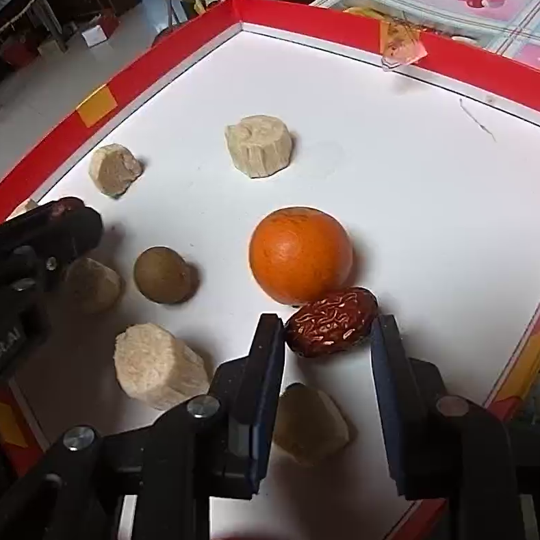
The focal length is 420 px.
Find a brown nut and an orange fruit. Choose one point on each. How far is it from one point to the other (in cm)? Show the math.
Brown nut: at (337, 321), depth ≈ 11.7 cm
Orange fruit: at (298, 250), depth ≈ 12.3 cm
Gap across the image ≈ 2.3 cm
Depth gap = 12.3 − 11.7 = 0.6 cm
Straight-line distance = √(gap across the image² + depth gap²) = √(2.3² + 0.6²) = 2.4 cm
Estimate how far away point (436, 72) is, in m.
0.199
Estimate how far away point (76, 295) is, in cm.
14.8
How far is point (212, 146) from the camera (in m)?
0.203
